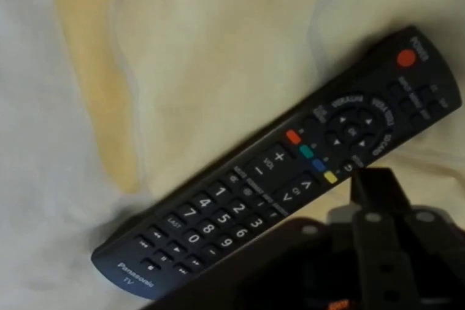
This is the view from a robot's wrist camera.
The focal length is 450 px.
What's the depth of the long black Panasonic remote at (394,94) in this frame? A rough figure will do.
about 205mm
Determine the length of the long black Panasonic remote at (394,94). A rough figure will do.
about 210mm
